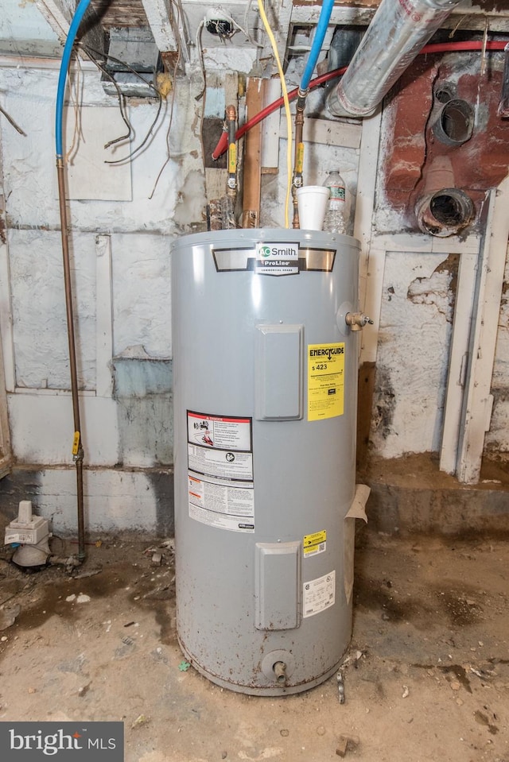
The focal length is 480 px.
Could you work out the distance between the white warning label at (219, 471) and the plastic water bottle at (335, 203)?
1) 0.2 meters 2) 0.8 meters 3) 0.4 meters
2) 0.8 meters
nearer the camera? the plastic water bottle or the gray water heater tank
1) the gray water heater tank 2) the plastic water bottle
1) the gray water heater tank
Which is nearer in depth, the white warning label at (219, 471) or the copper pipe at (72, 357)?
1) the copper pipe 2) the white warning label
2) the white warning label
Estimate the camera's range to the spot at pixel (137, 360).
1) 1.8 meters 2) 4.4 meters 3) 1.2 meters 4) 2.9 meters
1) 1.8 meters
